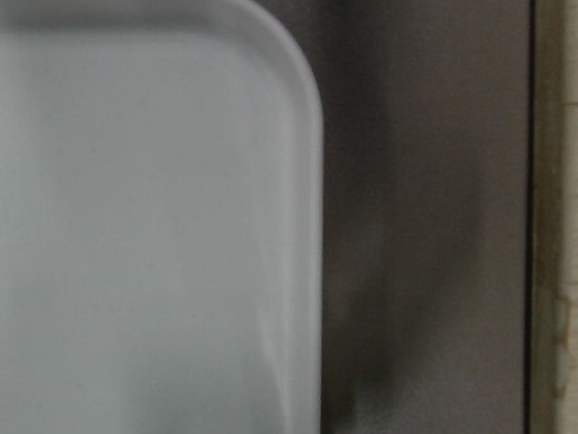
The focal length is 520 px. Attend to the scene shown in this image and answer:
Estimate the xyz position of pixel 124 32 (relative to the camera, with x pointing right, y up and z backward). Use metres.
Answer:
(-0.042, 0.047, -0.130)

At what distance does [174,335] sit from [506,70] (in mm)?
114

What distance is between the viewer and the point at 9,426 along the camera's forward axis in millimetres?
142

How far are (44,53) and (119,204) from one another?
4.3cm

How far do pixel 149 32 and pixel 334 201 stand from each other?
6.5 cm

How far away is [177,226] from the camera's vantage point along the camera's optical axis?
138mm

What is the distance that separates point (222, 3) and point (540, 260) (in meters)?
0.107

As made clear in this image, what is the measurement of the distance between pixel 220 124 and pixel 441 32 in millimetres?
62

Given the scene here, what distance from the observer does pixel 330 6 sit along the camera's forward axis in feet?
0.439

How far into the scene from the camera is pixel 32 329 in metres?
0.139

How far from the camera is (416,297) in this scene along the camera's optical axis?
0.491ft

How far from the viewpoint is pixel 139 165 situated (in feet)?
0.444

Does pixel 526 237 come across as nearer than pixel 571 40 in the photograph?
No

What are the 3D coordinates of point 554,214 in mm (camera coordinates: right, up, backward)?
(67, 1, -137)

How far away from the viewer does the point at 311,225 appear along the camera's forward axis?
138 millimetres

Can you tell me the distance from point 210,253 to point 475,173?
7.5 cm

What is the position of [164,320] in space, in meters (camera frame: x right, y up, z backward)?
(-0.034, -0.028, -0.141)

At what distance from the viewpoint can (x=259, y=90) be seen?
13.5 centimetres

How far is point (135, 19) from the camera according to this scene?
129mm
